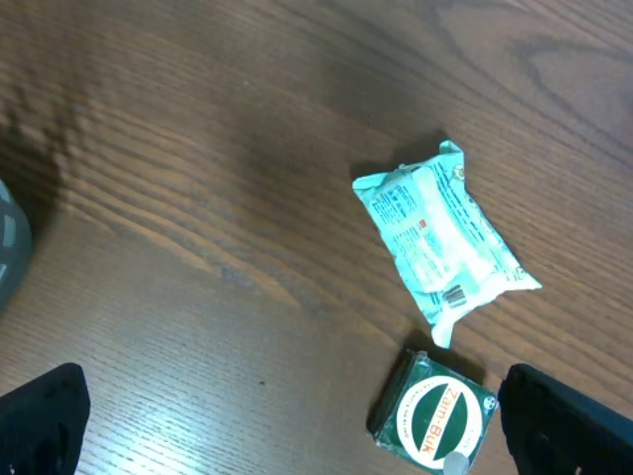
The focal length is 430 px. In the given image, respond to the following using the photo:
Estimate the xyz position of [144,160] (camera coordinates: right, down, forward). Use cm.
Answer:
(-12.0, -5.4, 29.2)

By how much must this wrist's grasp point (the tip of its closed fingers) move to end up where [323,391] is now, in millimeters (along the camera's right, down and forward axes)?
(11, 69, 193)

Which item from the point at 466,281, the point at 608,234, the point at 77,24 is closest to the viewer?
the point at 466,281

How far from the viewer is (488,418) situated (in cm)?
27.9

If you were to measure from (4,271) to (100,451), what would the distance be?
127 mm

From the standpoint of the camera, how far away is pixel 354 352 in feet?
0.969

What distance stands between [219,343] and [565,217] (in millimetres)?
273

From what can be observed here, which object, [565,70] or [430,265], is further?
[565,70]

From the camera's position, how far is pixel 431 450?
10.59 inches

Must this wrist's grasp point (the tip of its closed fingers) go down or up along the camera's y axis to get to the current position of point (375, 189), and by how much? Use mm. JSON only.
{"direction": "up", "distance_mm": 66}

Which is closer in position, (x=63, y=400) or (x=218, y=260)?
(x=63, y=400)

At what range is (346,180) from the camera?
312mm

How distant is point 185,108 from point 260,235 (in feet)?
0.348

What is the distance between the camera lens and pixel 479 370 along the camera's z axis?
307mm

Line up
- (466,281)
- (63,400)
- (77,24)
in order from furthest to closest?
(77,24) > (466,281) > (63,400)

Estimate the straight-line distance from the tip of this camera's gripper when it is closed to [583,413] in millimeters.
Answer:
56

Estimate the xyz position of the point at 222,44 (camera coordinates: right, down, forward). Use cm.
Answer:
(-7.0, -14.3, 31.3)

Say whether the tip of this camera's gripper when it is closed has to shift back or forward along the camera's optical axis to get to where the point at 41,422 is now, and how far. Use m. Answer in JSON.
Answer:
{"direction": "back", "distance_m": 0.019}

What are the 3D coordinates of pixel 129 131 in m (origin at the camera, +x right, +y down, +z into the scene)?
(-0.131, -0.075, 0.293)

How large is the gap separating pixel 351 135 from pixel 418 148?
0.052m

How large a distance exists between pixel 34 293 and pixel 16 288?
13 millimetres

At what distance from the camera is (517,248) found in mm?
325

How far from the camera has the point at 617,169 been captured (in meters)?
0.348

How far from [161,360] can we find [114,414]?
0.044 meters

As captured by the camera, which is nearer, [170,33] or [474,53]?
[170,33]

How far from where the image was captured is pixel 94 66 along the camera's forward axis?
29.6cm

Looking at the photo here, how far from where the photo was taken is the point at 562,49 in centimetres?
35.7
